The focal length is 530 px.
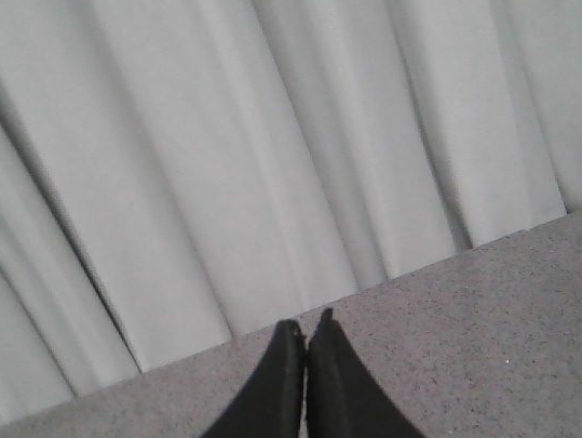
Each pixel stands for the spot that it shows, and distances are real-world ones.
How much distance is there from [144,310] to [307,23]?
1.137 ft

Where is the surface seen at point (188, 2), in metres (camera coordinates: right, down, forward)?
(-0.098, -0.206, 0.509)

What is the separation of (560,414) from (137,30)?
19.50 inches

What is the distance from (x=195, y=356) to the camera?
0.599m

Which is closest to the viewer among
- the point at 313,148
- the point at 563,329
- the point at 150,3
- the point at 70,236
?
the point at 563,329

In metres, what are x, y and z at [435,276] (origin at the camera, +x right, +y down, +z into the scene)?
(0.167, 0.066, 0.612)

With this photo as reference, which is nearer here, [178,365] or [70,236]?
[70,236]

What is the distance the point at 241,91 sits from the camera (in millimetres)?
521

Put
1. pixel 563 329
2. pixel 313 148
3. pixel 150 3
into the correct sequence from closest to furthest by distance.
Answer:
pixel 563 329, pixel 150 3, pixel 313 148

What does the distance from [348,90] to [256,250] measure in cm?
20.4

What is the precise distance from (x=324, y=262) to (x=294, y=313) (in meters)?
0.075

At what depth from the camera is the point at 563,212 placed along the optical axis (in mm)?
665

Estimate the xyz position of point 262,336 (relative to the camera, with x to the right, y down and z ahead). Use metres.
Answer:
(-0.031, 0.130, 0.596)

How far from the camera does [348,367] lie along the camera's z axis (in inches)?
3.58

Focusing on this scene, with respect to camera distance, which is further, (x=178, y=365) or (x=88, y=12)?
(x=178, y=365)

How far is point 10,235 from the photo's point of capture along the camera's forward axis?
1.741 feet

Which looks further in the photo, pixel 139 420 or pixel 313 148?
pixel 313 148

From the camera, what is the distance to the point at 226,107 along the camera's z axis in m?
0.546

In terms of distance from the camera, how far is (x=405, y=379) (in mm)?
471

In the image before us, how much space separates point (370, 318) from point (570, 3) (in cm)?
43.3

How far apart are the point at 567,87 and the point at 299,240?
0.385 metres

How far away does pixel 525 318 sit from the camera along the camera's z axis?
19.72 inches

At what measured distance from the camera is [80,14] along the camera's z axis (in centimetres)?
49.6
